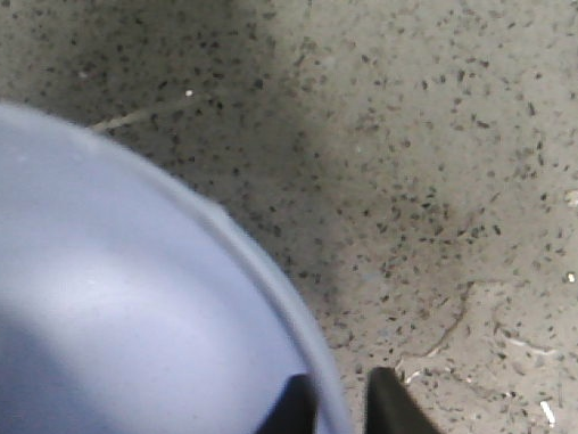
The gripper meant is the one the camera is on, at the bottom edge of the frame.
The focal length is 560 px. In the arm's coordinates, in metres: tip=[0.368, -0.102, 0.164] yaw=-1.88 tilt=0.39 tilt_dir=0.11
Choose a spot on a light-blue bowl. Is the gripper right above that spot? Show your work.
Light-blue bowl: at (113, 354)
Going straight down, the gripper lands at: (371, 371)
Error right in the image ≈ -0.076 m
Error up in the image ≈ 0.007 m
Image right, in the arm's axes = (cos(yaw), sin(yaw)) = (cos(-1.88), sin(-1.88)) = (-0.304, -0.953)
Image up, in the arm's axes = (-sin(yaw), cos(yaw)) = (0.953, -0.304)
Move = error right * image right + error up * image up = -0.076 * (-0.304, -0.953) + 0.007 * (0.953, -0.304) = (0.030, 0.070) m
Target = tip + move = (0.368, -0.102) + (0.030, 0.070) = (0.398, -0.032) m
Length of the move = sqrt(0.030^2 + 0.070^2) = 0.076 m
Lined up (within 0.02 m)? 0.076 >= 0.02, so no
